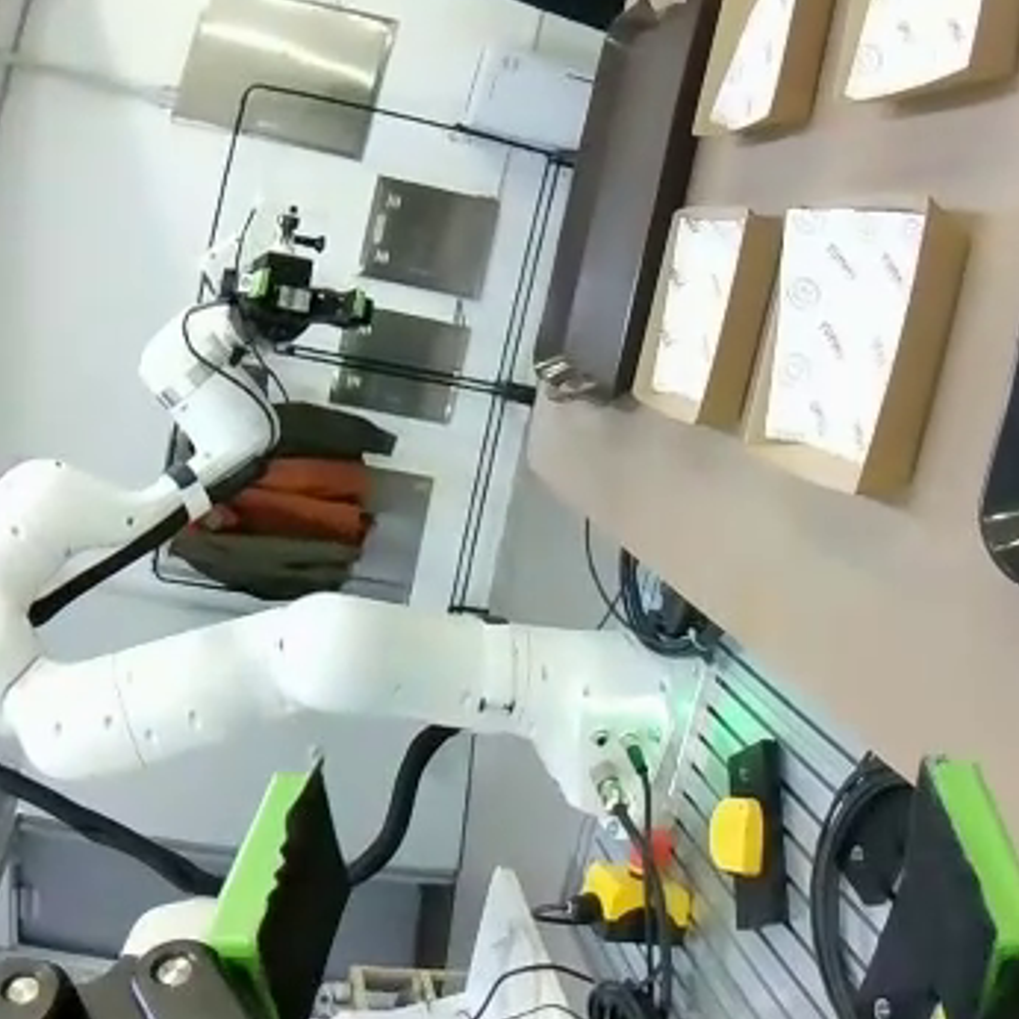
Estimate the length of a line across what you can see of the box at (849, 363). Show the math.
Real size ≈ 14.5 cm
Edges: (824, 484), (882, 207)
Size in the image = √((882 - 824)² + (484 - 207)²) = 283 px
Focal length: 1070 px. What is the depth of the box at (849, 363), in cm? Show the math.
Depth = focal length × real size / size in the image = 1070 × 14.5 / 283 = 54.8 cm
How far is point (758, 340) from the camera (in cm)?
68.3
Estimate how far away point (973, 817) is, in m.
0.11
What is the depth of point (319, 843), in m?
0.12
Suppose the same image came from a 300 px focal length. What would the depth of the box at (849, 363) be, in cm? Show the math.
Depth = focal length × real size / size in the image = 300 × 14.5 / 283 = 15.4 cm
